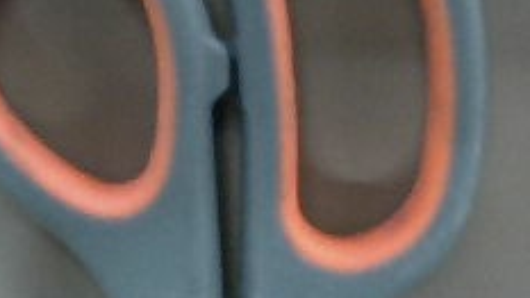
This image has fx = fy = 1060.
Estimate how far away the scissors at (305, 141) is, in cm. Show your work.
Physical span ≈ 6.5 cm
Endpoints: (81, 258), (483, 49)
Span in pixels = √((483 - 81)² + (258 - 49)²) = 453 px
Depth = focal length · physical span / span in pixels = 1060 · 6.5 / 453 = 15.2 cm
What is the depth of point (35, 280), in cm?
16.0
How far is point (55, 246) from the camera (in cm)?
16.0
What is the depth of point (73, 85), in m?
0.16
